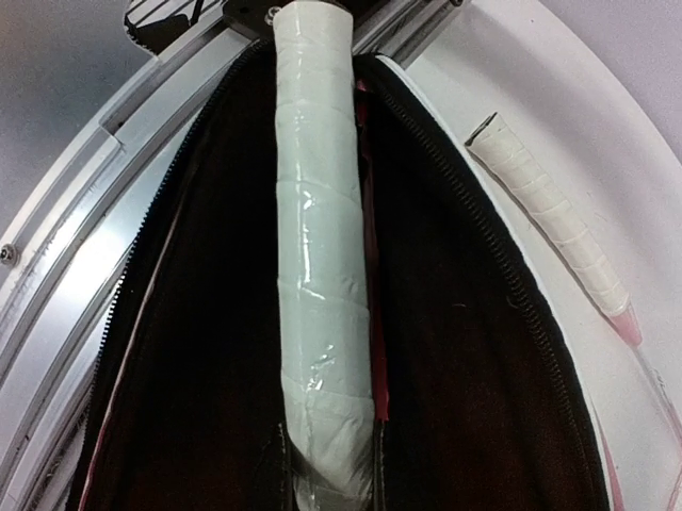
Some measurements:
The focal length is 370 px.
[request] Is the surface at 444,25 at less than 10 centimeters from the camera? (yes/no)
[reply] No
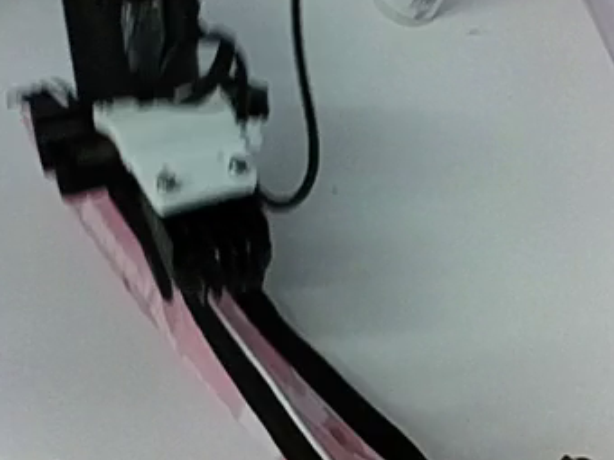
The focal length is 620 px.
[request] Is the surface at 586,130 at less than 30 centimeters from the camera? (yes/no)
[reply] No
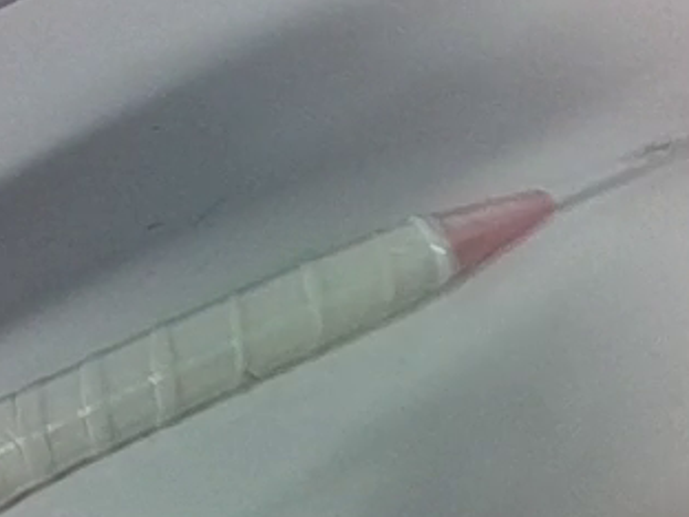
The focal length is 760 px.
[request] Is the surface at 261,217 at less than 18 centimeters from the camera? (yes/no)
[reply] No
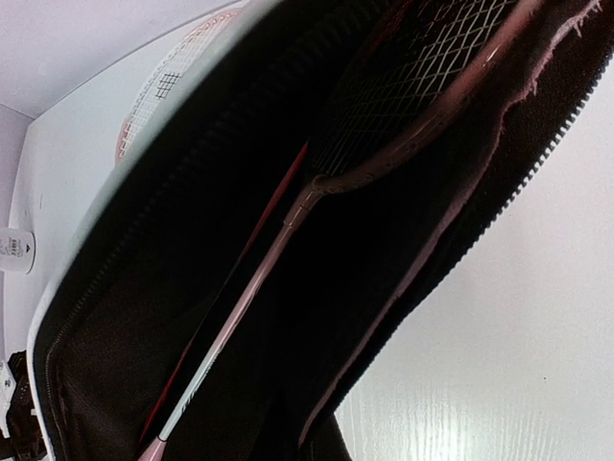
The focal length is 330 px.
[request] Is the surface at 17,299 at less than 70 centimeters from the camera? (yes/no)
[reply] Yes
